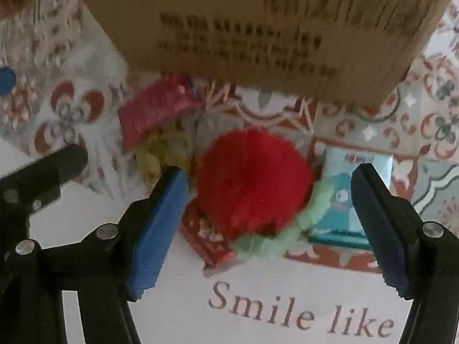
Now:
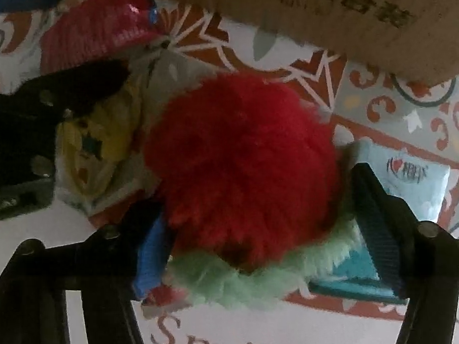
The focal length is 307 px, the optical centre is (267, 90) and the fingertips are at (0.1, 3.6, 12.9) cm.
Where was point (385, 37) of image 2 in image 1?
[331, 84]
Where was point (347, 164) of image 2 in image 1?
[321, 163]
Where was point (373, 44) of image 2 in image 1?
[328, 89]
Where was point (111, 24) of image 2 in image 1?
[170, 99]
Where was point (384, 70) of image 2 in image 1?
[344, 103]
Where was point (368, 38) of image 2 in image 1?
[323, 86]
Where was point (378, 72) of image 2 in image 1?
[340, 104]
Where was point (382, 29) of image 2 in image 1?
[326, 80]
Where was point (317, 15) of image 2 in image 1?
[289, 78]
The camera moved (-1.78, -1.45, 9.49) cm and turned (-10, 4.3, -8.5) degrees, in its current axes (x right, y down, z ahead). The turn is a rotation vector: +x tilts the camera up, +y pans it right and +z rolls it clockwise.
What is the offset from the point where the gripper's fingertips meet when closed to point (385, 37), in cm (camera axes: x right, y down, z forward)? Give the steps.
Match in image 1: (331, 84)
Lens distortion: small
Corrected for the turn = (331, 84) rotated by (10, -4.3, 8.5) degrees = (312, 38)
Shift in x = 312 - 385 = -73 px
Pixels from centre = 312 - 267 = 45 px
Depth = (focal length * move right - pixels from centre * move ahead) / shift = (307 * (-1.78) - 45 * 9.49) / (-73) = (-546.46 - 427.05) / (-73) = -973.51 / (-73) = 13.3 cm
Right of the camera ≈ 5.4 cm
Down from the camera ≈ -2.4 cm
From the fingertips = (right, down, depth) - fingertips = (5.4, -2.4, 13.3) - (0.1, 3.6, 12.9) = (5.3, -6.0, 0.4) cm
Between the fingers? no
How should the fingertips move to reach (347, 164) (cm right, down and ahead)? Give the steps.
Match in image 1: (321, 163)
Lens distortion: small
Corrected for the turn = (321, 163) rotated by (10, -4.3, 8.5) degrees = (289, 113)
Shift in x = 289 - 347 = -58 px
Pixels from centre = 289 - 267 = 22 px
Depth = (focal length * move right - pixels from centre * move ahead) / shift = (307 * (-1.78) - 22 * 9.49) / (-58) = (-546.46 - 208.78) / (-58) = -755.24 / (-58) = 13.0 cm
Right of the camera ≈ 3.5 cm
Down from the camera ≈ 3.3 cm
From the fingertips = (right, down, depth) - fingertips = (3.5, 3.3, 13.0) - (0.1, 3.6, 12.9) = (3.4, -0.3, 0.1) cm
Between the fingers? maybe
